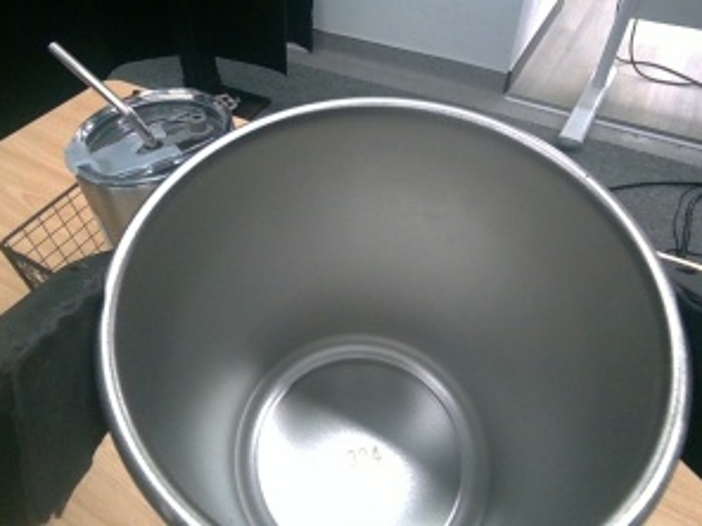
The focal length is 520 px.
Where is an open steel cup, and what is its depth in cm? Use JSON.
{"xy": [394, 323], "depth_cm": 11.7}
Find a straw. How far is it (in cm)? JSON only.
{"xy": [103, 91], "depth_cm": 26.1}
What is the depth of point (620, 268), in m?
0.08
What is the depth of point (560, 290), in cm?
8.8
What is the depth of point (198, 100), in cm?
28.9
